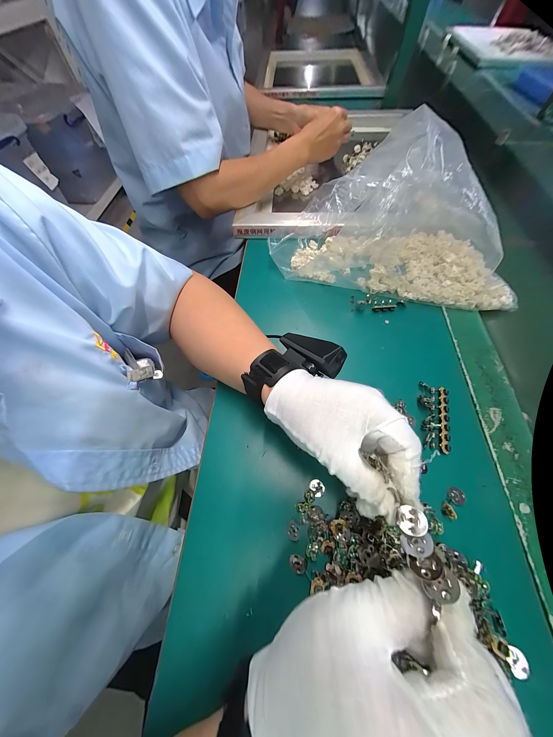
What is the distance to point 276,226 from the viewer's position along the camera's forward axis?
15.93 inches

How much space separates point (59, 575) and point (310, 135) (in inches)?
26.73

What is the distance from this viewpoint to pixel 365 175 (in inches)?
13.68

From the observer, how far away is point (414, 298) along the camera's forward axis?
347mm

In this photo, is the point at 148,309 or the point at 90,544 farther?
the point at 148,309

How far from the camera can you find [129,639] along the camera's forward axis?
0.21 metres

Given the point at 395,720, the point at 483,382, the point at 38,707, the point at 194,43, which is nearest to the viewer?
the point at 395,720

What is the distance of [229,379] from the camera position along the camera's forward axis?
0.825ft

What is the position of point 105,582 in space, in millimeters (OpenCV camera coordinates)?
(-132, 165, 179)

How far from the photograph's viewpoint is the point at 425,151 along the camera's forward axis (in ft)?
0.85

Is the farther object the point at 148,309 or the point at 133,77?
the point at 133,77

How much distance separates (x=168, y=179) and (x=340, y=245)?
0.29 meters

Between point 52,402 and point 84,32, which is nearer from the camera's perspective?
point 52,402

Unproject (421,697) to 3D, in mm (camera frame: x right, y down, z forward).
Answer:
(56, 127, 90)

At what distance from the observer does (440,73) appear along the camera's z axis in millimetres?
1041

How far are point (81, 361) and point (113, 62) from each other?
0.40 meters

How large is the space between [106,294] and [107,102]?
0.39m

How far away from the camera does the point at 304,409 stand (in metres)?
0.17

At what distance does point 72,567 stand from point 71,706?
0.340ft

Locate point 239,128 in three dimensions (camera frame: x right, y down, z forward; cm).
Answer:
(-7.5, -48.7, 47.2)

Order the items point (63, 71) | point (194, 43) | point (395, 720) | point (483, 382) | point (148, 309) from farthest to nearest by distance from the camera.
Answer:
1. point (63, 71)
2. point (194, 43)
3. point (483, 382)
4. point (148, 309)
5. point (395, 720)

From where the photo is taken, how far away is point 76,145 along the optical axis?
1.42 metres

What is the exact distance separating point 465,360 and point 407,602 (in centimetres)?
28.4
